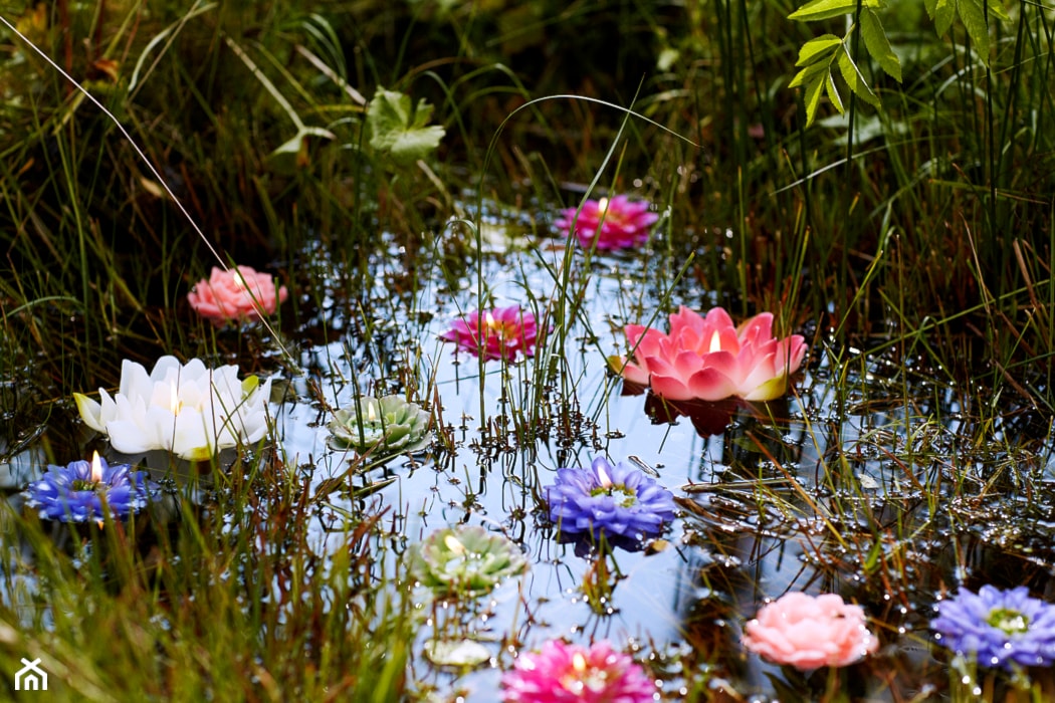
Compared to 4 cm, is the leafy plant at x=401, y=127 wider? Return a boolean. Answer: true
How far are the large pink lotus candle at x=712, y=357 and the blue flower candle at x=89, y=491 from each other? [centimetres] Answer: 46
How long is it, the blue flower candle at x=89, y=491? [centimetres] Answer: 9
